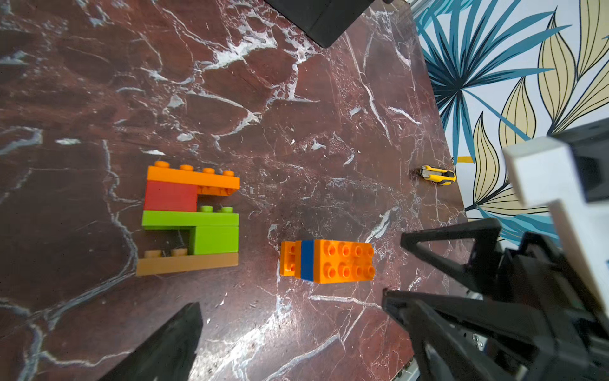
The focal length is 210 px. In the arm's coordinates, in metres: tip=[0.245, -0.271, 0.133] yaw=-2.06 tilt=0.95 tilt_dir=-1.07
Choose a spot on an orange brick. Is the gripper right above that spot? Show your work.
Orange brick: pixel (341, 259)
Where the gripper would land: (221, 283)
Error right in the picture: about 0.076 m
Error up in the picture: about 0.019 m
Picture right, in the arm's axes = (cos(yaw), sin(yaw)) = (cos(-2.06), sin(-2.06)) = (-0.470, -0.883)
Picture up, in the arm's axes = (-sin(yaw), cos(yaw)) = (0.883, -0.470)
Move = error right * picture right + error up * picture up = 0.076 * (-0.470, -0.883) + 0.019 * (0.883, -0.470) = (-0.019, -0.076) m
Target = tip + move = (0.245, -0.271) + (-0.019, -0.076) = (0.226, -0.347) m
Distance to move = sqrt((-0.019)^2 + (-0.076)^2) = 0.078 m
Lined up (within 0.02 m)? 0.078 >= 0.02, so no
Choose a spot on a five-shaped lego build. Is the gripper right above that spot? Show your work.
Five-shaped lego build: pixel (320, 261)
Where the gripper would land: (221, 283)
Error right in the picture: about 0.054 m
Error up in the picture: about 0.018 m
Picture right, in the arm's axes = (cos(yaw), sin(yaw)) = (cos(-2.06), sin(-2.06)) = (-0.470, -0.883)
Picture up, in the arm's axes = (-sin(yaw), cos(yaw)) = (0.883, -0.470)
Move = error right * picture right + error up * picture up = 0.054 * (-0.470, -0.883) + 0.018 * (0.883, -0.470) = (-0.009, -0.056) m
Target = tip + move = (0.245, -0.271) + (-0.009, -0.056) = (0.236, -0.327) m
Distance to move = sqrt((-0.009)^2 + (-0.056)^2) = 0.057 m
Lined up (within 0.02 m)? 0.057 >= 0.02, so no
